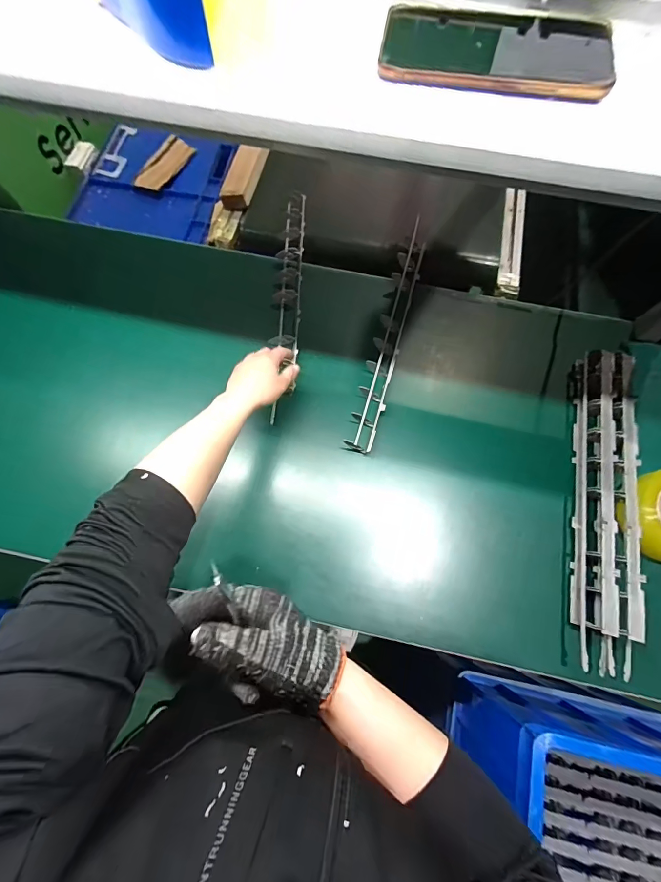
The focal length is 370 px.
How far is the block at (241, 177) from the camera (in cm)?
73.6
